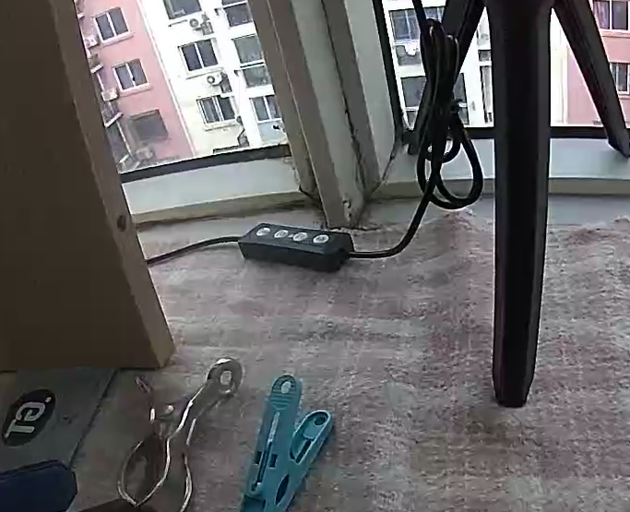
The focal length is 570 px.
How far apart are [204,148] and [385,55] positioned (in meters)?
0.14

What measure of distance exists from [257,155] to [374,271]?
137 millimetres

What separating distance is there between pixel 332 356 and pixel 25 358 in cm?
18.1

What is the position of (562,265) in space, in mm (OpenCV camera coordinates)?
(121, 0, 263)

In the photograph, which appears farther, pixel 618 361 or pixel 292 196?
pixel 292 196

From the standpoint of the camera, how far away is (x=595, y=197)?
30.0 centimetres

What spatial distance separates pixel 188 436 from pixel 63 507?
7.0 cm

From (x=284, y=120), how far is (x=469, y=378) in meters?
0.18

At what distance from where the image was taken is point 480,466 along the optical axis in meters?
0.18

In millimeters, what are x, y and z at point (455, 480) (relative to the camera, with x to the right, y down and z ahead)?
(49, 77, 183)

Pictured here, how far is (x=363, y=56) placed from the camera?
0.30 meters

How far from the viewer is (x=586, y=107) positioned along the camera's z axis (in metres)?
0.31

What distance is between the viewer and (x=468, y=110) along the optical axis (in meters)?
0.34

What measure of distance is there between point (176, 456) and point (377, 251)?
0.441 ft

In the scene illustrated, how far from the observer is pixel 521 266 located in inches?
7.56

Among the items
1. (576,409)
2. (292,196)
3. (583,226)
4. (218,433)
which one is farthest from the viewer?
(292,196)

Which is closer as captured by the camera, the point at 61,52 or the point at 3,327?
the point at 61,52

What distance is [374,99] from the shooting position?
1.027 feet

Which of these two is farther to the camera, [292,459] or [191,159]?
[191,159]

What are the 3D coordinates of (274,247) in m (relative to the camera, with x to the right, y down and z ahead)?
(-0.022, -0.005, 0.310)

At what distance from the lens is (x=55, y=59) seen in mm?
211

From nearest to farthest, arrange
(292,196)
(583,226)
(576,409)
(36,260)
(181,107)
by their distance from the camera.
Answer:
(576,409), (36,260), (583,226), (292,196), (181,107)

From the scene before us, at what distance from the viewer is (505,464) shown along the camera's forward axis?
0.599 ft
